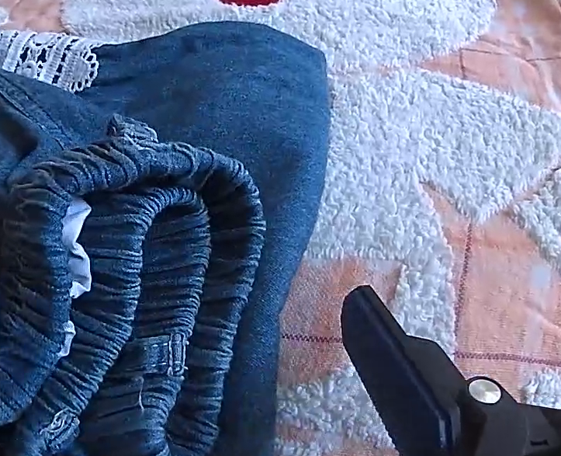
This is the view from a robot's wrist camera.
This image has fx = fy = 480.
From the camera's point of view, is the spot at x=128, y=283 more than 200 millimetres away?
no
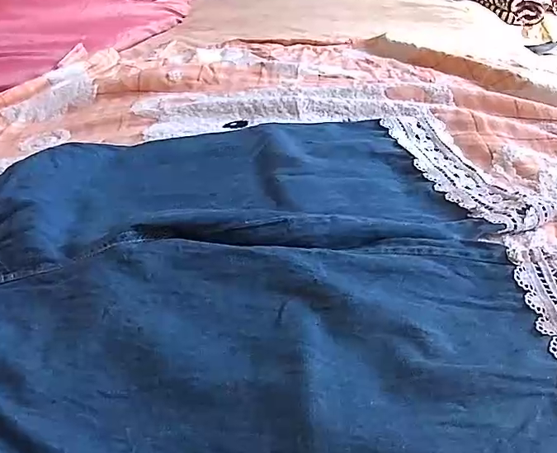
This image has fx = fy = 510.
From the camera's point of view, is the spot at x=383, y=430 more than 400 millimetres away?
no
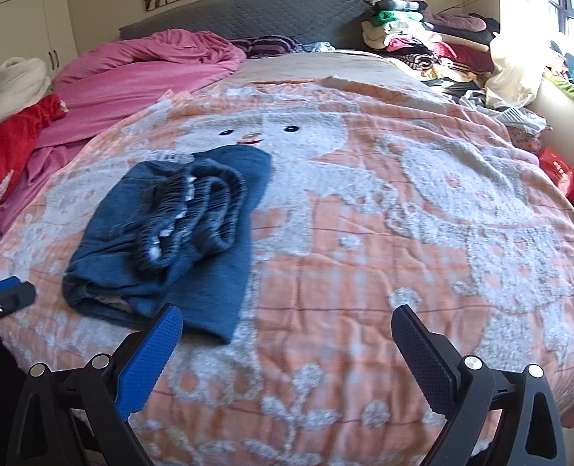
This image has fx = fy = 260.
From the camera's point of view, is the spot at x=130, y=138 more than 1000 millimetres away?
no
